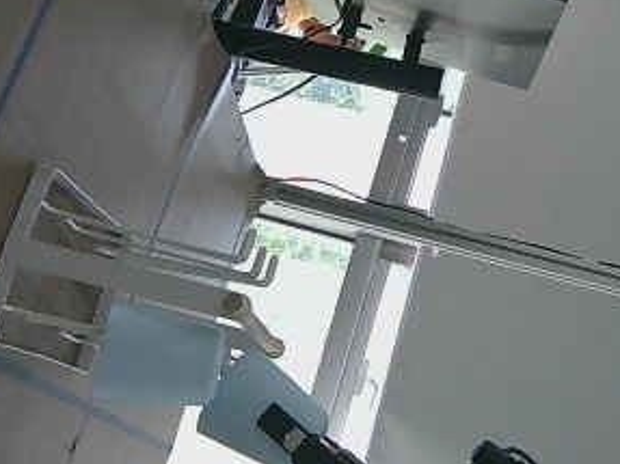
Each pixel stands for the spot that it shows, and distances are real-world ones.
Question: Between point [355, 391] and point [96, 29], how far is it?
Answer: Roughly 213.2 centimeters.

Question: What's the z-distance of point [297, 456] from the camera?
Answer: Roughly 74.6 centimeters.

Question: What's the distance to point [482, 355] from the camera position?
Answer: Roughly 263.3 centimeters.

